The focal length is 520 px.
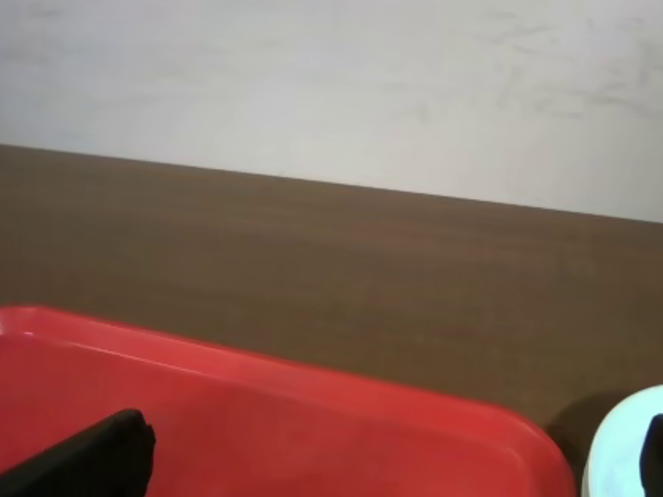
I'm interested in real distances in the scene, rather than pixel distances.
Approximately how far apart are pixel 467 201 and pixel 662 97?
0.233 m

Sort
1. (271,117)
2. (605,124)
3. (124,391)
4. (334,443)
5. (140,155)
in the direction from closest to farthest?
(334,443) → (124,391) → (605,124) → (271,117) → (140,155)

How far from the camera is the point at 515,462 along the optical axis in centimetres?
27.9

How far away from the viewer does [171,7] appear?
601mm

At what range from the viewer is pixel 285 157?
65.1cm

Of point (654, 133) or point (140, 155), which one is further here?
point (140, 155)

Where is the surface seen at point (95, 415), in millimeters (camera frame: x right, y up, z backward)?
(-138, -99, -322)

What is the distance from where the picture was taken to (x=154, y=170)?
680 mm

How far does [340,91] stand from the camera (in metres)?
0.591

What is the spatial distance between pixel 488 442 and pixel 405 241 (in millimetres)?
254

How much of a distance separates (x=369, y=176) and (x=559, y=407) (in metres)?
0.380

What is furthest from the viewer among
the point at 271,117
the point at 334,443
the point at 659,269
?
the point at 271,117

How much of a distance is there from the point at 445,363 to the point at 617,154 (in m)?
0.349

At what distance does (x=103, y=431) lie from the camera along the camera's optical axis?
87mm

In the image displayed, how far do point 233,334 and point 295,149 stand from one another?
314mm

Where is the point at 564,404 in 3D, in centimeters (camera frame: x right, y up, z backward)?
(15.5, -10.4, -32.4)

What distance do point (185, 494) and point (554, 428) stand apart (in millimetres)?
217

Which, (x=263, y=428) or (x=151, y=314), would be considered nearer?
(x=263, y=428)

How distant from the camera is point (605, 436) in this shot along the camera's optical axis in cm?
26.2

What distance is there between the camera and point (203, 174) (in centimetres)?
66.5

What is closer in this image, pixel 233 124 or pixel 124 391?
pixel 124 391

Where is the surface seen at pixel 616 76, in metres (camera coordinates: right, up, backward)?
(0.296, 0.179, -0.501)

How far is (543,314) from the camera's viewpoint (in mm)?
408
